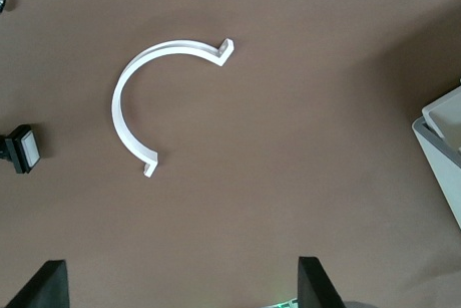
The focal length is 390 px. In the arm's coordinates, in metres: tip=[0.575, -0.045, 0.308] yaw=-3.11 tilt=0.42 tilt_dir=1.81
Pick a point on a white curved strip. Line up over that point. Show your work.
White curved strip: at (193, 48)
Where the gripper would land: (173, 44)
Error right in the image ≈ 0.023 m
Error up in the image ≈ -0.005 m
Image right, in the arm's axes = (cos(yaw), sin(yaw)) = (cos(-3.11), sin(-3.11)) = (-1.000, -0.032)
Image up, in the arm's axes = (-sin(yaw), cos(yaw)) = (0.032, -1.000)
Move = error right × image right + error up × image up = 0.023 × (-1.000, -0.032) + (-0.005) × (0.032, -1.000) = (-0.023, 0.004) m
Goal = tip + move = (0.575, -0.045) + (-0.023, 0.004) = (0.552, -0.041) m
Distance to move = √((-0.023)² + 0.004²) = 0.023 m
Lined up before the move (within 0.02 m)? 0.023 ≥ 0.02, so no
